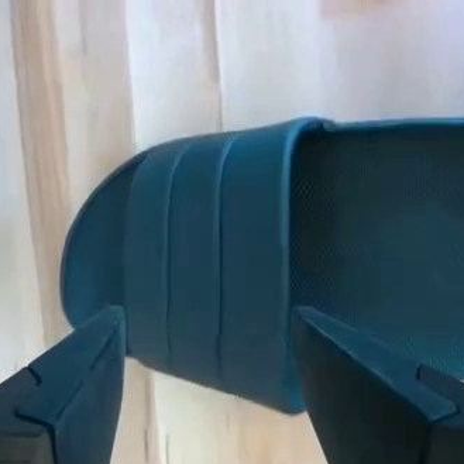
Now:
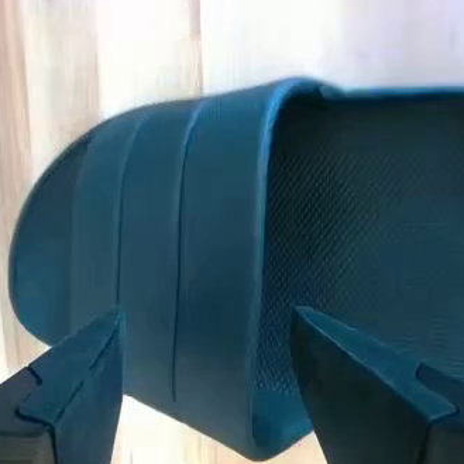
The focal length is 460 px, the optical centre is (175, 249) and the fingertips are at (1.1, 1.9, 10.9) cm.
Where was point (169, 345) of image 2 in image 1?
[214, 335]
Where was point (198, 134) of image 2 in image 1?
[231, 162]
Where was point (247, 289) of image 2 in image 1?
[278, 286]
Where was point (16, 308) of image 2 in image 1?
[66, 312]
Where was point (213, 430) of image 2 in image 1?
[255, 397]
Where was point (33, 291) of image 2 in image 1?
[85, 297]
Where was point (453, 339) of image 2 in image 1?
[449, 333]
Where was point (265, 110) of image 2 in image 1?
[285, 144]
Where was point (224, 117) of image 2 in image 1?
[252, 149]
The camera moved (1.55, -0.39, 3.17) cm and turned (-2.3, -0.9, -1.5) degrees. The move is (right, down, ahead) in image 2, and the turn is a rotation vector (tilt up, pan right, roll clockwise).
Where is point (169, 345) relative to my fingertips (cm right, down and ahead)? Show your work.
Match in image 1: (214, 335)
Lens distortion: small
With the camera's turn undone = (214, 335) rotated by (2.3, 0.9, 1.5) degrees = (219, 317)
Parallax in x = 219 − 169 = 50 px
Pixels from centre = 219 − 175 = 44 px
Depth = (focal length × move right − pixels from centre × move ahead) / parallax = (460 × 1.55 − 44 × 3.17) / 50 = (713 − 139.48) / 50 = 573.52 / 50 = 11.5 cm
Right of the camera = (x − centre x) × depth / focal length = (169 − 175) × 11.5 / 460 = -0.1 cm
Down from the camera = (y − centre y) × depth / focal length = (345 − 249) × 11.5 / 460 = 2.4 cm
Offset = (right, down, depth) − fingertips = (-0.1, 2.4, 11.5) − (1.1, 1.9, 10.9) = (-1.2, 0.5, 0.6) cm
If I closed now, would that point be between the fingertips? yes
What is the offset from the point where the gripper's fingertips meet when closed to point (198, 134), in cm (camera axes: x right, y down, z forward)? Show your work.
Match in image 1: (231, 162)
Lens distortion: small
With the camera's turn undone = (231, 162) rotated by (2.3, 0.9, 1.5) degrees = (241, 144)
Parallax in x = 241 − 198 = 43 px
Pixels from centre = 241 − 175 = 66 px
Depth = (focal length × move right − pixels from centre × move ahead) / parallax = (460 × 1.55 − 66 × 3.17) / 43 = (713 − 209.22) / 43 = 503.78 / 43 = 11.7 cm
Right of the camera = (x − centre x) × depth / focal length = (198 − 175) × 11.7 / 460 = 0.6 cm
Down from the camera = (y − centre y) × depth / focal length = (134 − 249) × 11.7 / 460 = -2.9 cm
Offset = (right, down, depth) − fingertips = (0.6, -2.9, 11.7) − (1.1, 1.9, 10.9) = (-0.5, -4.8, 0.8) cm
If I closed now, would that point be between the fingertips? no
